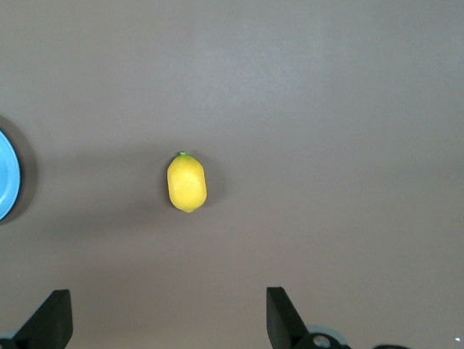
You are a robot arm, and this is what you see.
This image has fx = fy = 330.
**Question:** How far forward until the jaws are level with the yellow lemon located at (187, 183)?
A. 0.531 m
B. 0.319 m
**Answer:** B. 0.319 m

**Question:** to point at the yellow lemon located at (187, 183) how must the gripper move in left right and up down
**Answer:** 0.008 m to the right; 0.006 m up

